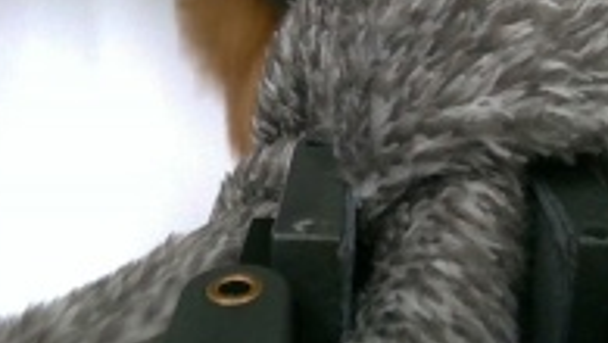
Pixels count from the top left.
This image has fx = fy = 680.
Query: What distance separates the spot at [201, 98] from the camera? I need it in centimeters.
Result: 24.6 centimeters.
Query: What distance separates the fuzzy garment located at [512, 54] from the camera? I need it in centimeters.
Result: 8.3 centimeters.
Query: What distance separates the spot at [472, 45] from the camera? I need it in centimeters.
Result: 8.4 centimeters.
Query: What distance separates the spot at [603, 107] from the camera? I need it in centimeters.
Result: 8.0 centimeters.
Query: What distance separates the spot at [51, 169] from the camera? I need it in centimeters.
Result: 23.5 centimeters.
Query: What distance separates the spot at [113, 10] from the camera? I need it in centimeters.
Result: 26.9 centimeters.
